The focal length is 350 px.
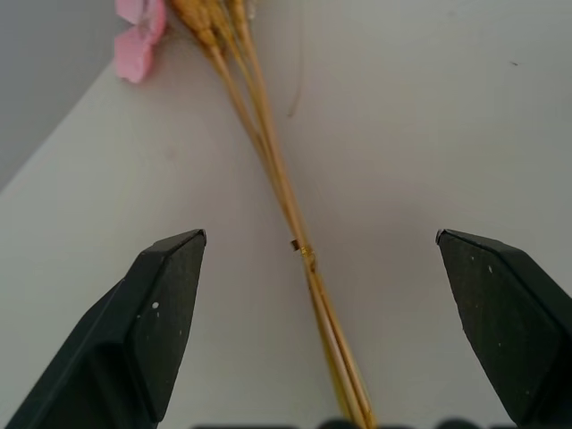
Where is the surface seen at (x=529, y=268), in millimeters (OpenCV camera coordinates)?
(50, 11, 71)

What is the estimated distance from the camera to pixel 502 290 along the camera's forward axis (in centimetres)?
7.3

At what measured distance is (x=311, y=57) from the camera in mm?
157

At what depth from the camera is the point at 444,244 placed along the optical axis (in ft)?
0.329

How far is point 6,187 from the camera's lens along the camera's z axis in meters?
0.188

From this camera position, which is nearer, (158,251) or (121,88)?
(158,251)

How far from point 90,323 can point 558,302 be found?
0.278 ft

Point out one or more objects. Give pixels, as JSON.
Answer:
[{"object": "stalks", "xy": [296, 220]}]

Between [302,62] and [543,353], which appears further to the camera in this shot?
[302,62]

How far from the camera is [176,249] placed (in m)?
0.081

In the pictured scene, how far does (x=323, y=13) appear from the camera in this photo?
15.9 centimetres

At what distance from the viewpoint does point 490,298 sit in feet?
0.256

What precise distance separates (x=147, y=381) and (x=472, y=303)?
0.075 m

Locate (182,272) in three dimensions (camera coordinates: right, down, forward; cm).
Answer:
(-2.5, 1.3, 8.4)

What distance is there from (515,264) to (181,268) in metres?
0.073

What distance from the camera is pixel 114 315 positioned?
0.062m
